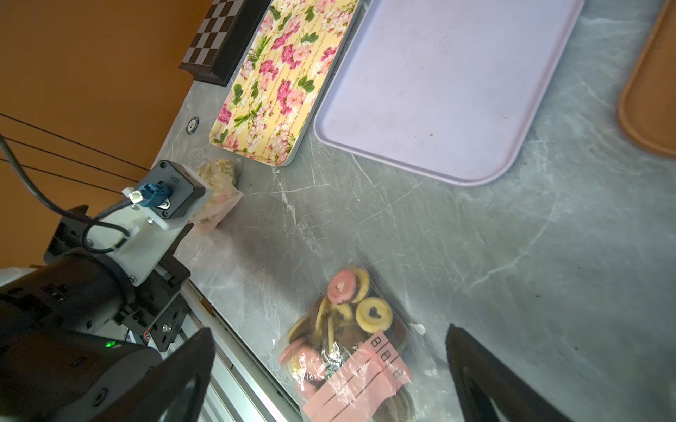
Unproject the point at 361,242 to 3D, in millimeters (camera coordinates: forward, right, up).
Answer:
(249, 32, -35)

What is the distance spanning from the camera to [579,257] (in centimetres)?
16.5

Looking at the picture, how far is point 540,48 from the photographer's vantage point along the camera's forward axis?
0.690 ft

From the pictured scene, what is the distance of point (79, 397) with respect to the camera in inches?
3.88

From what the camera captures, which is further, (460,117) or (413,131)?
(413,131)

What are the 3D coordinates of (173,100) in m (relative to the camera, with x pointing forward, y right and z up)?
(0.607, -0.404, 0.253)

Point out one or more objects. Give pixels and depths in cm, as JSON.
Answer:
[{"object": "cookies", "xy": [372, 313], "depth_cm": 20.0}]

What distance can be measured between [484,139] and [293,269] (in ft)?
0.765

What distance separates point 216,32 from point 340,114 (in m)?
0.376

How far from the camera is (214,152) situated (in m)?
0.435

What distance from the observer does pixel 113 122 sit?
0.535 meters

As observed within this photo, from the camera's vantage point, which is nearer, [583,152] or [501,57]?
[583,152]

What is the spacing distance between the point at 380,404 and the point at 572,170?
219 mm

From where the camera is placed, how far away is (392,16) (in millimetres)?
307

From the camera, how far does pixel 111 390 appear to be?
0.369ft

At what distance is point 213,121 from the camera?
0.468 m

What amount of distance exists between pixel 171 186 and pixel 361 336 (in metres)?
0.181

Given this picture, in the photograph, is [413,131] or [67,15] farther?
[67,15]
